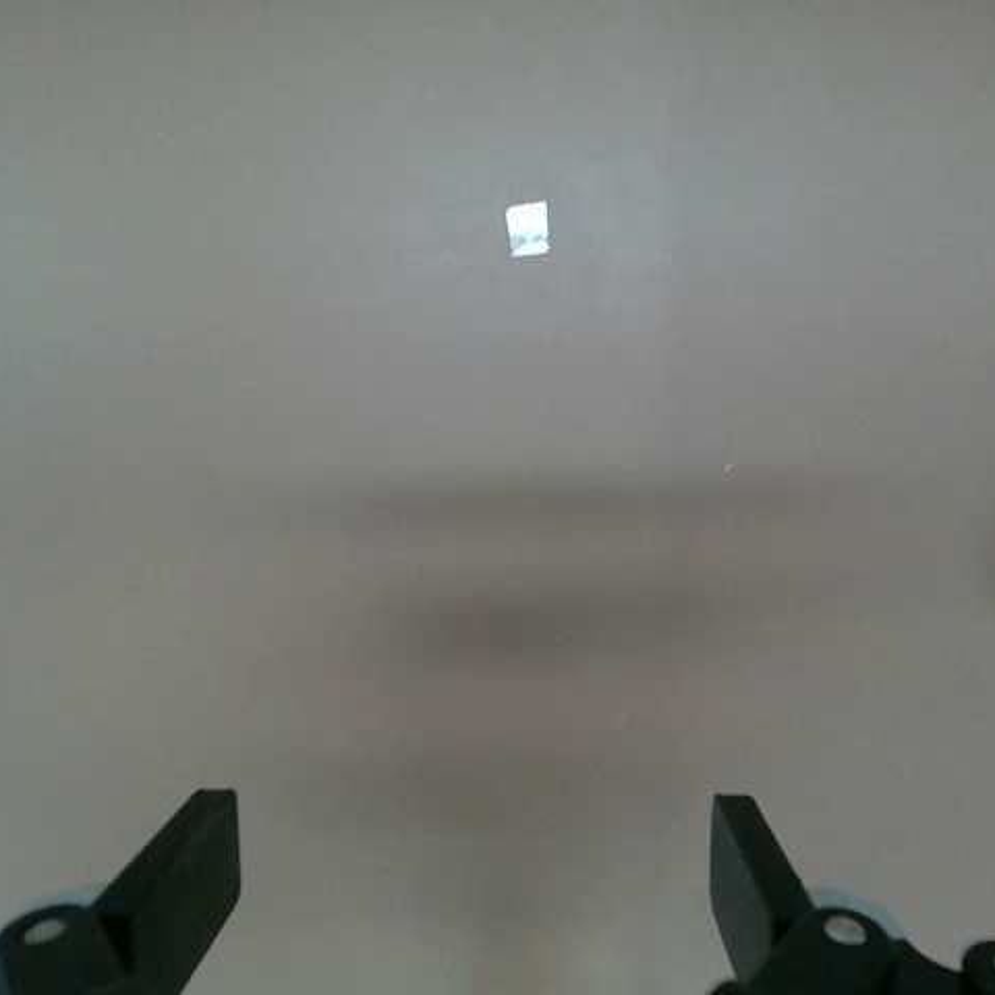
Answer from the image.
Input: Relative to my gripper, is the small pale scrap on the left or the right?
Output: right
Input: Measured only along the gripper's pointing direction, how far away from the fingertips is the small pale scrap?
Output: approximately 36.7 centimeters
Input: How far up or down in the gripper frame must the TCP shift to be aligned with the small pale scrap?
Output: up: 21.4 centimeters
